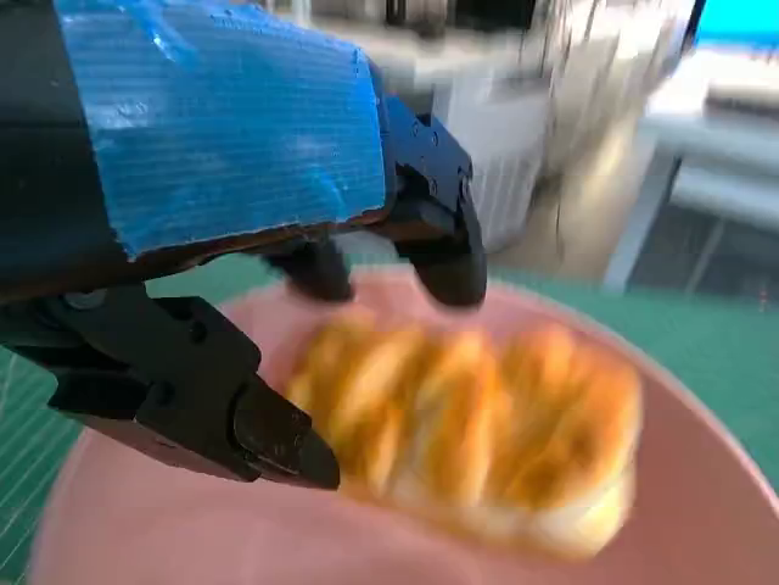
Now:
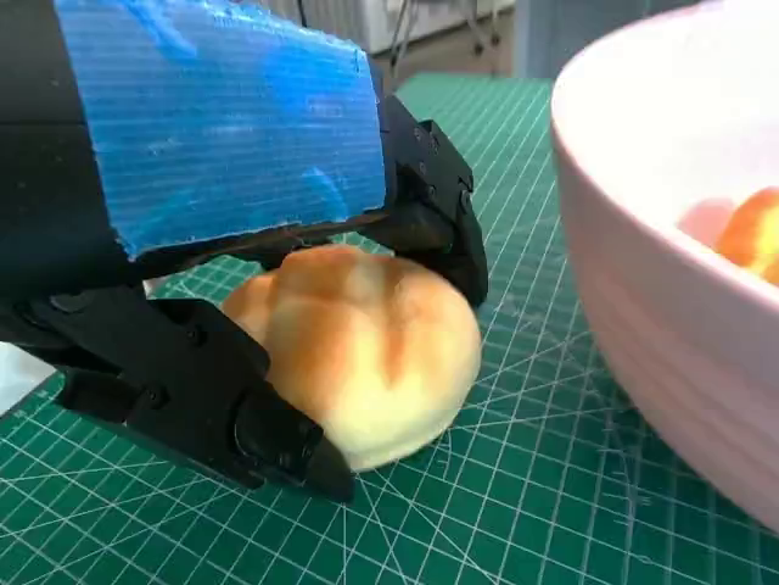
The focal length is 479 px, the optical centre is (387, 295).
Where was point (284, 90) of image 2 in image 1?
moved
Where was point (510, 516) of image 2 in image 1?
out of view
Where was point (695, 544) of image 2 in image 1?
out of view
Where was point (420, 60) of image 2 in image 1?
hidden
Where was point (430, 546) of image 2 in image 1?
out of view
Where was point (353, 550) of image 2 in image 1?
out of view
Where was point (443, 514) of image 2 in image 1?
out of view
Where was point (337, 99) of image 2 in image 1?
moved
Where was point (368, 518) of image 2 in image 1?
out of view
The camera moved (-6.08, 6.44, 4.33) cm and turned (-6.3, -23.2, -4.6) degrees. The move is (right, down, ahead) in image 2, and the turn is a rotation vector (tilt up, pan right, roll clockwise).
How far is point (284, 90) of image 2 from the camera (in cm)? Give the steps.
Same point in image 1: it moved, so can't triangulate
Depth ≈ 6.7 cm
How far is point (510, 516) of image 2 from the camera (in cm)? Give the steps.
Same point in image 1: out of view, so can't triangulate
Depth ≈ 13.4 cm
